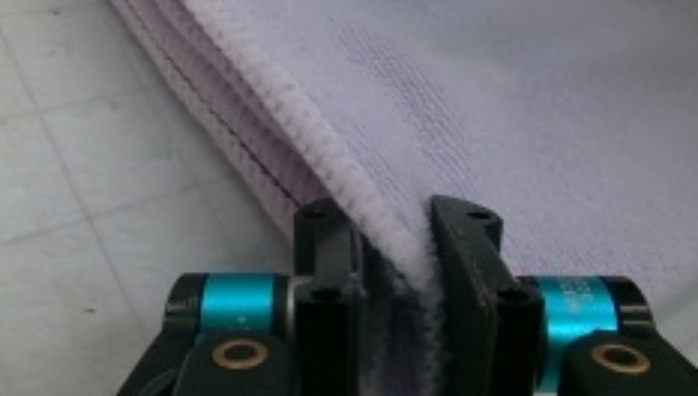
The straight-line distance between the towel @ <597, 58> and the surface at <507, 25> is 2.9 cm.
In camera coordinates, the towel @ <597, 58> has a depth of 18.6 cm.
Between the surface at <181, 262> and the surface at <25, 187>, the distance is 2.9 cm.
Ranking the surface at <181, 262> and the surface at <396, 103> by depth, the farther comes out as the surface at <396, 103>.
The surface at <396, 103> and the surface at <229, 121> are 3.8 cm apart.
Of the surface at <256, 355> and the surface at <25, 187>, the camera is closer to the surface at <256, 355>.
